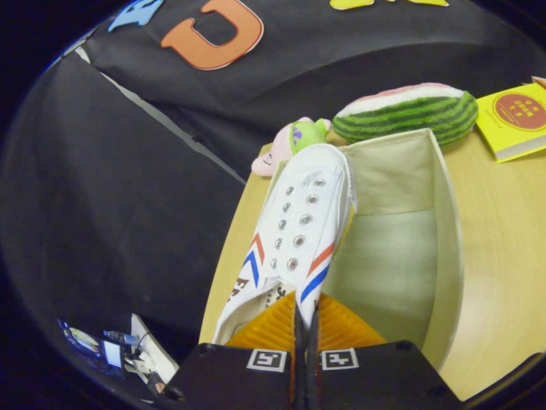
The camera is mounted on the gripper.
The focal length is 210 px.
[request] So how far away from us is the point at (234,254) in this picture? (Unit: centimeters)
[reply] I'd estimate 46.8 centimeters.
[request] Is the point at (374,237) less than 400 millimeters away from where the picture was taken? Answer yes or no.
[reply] Yes.
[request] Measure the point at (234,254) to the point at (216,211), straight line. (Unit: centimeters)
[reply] My estimate is 50.0 centimeters.
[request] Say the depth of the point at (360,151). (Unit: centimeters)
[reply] The point at (360,151) sits about 20.6 centimeters away.
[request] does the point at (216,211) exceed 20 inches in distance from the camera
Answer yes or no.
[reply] Yes.
